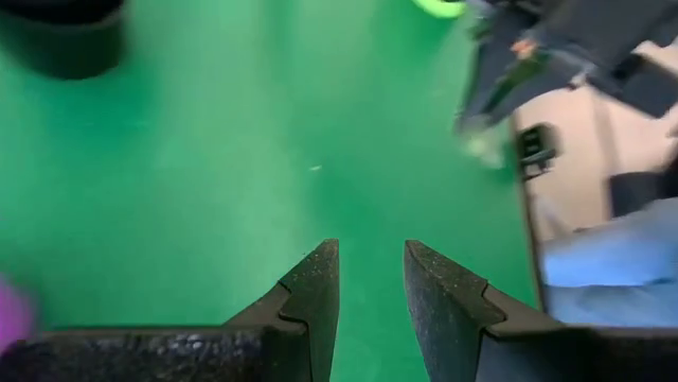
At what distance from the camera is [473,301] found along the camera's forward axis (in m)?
0.07

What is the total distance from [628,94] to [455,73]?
0.31 m

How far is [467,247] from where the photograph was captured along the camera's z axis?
1.379 feet

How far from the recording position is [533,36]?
8.78 inches

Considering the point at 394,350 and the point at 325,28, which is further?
the point at 325,28

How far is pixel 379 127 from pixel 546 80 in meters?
0.21

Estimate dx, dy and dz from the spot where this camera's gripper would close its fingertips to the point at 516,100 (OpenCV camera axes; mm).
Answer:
(116, -87, 138)

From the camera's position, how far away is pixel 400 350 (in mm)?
352

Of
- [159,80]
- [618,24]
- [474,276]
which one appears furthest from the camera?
[159,80]

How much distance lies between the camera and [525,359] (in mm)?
48

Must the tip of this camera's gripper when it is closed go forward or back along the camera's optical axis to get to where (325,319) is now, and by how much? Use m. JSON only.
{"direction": "back", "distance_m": 0.037}

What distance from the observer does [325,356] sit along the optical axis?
7.6 cm

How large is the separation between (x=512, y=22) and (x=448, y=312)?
0.22m

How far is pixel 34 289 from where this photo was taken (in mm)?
262

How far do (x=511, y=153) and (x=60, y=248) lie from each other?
533 millimetres

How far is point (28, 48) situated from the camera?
0.869 ft

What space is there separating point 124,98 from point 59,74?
0.05 meters

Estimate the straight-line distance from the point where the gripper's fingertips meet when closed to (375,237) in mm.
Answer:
273

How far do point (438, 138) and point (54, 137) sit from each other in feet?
1.35

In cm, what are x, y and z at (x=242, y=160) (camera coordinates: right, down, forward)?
(-10.2, -3.4, 35.1)

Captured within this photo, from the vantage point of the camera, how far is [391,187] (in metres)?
0.41

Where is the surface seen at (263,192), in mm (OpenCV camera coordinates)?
(-80, -2, 349)

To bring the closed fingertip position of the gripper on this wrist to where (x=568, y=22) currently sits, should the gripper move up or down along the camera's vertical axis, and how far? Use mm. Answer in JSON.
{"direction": "up", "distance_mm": 120}

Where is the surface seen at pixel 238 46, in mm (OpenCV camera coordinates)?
(-118, -169, 390)

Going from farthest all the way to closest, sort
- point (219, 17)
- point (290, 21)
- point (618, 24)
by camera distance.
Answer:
1. point (290, 21)
2. point (219, 17)
3. point (618, 24)

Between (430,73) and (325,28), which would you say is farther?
(430,73)

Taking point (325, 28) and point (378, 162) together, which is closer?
point (378, 162)
